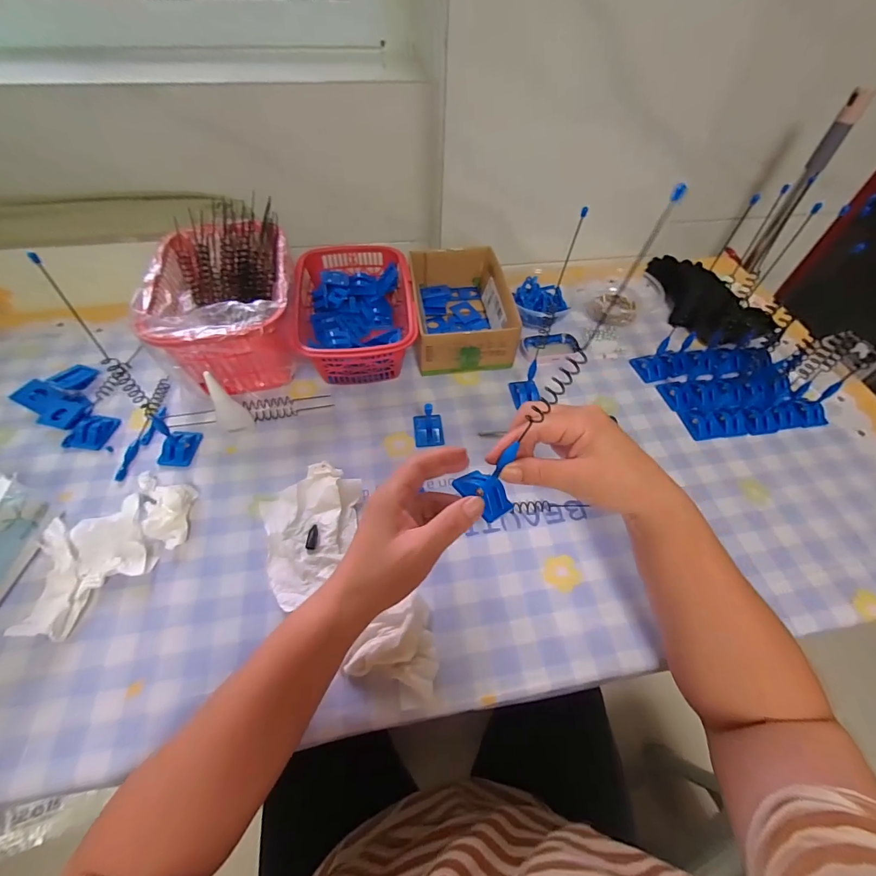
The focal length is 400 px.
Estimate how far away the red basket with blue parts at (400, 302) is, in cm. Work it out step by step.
Edges: (356, 244), (355, 384)
Physical span ≈ 18.8 cm
Apparent span = sqrt((356 - 355)^2 + (384 - 244)^2) = 140 px
Distance from the camera = focal length * physical span / apparent span = 400 * 18.8 / 140 = 53.7 cm
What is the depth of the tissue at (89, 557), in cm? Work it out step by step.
Edges: (5, 635), (192, 486)
Physical span ≈ 22.5 cm
Apparent span = sqrt((192 - 5)^2 + (635 - 486)^2) = 239 px
Distance from the camera = focal length * physical span / apparent span = 400 * 22.5 / 239 = 37.7 cm
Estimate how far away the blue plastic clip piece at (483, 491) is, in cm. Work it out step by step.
Edges: (468, 473), (501, 517)
Physical span ≈ 4.4 cm
Apparent span = sqrt((501 - 468)^2 + (517 - 473)^2) = 55 px
Distance from the camera = focal length * physical span / apparent span = 400 * 4.4 / 55 = 32.0 cm
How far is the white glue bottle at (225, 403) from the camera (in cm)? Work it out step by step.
Edges: (202, 374), (253, 426)
Physical span ≈ 7.8 cm
Apparent span = sqrt((253 - 202)^2 + (426 - 374)^2) = 73 px
Distance from the camera = focal length * physical span / apparent span = 400 * 7.8 / 73 = 42.7 cm
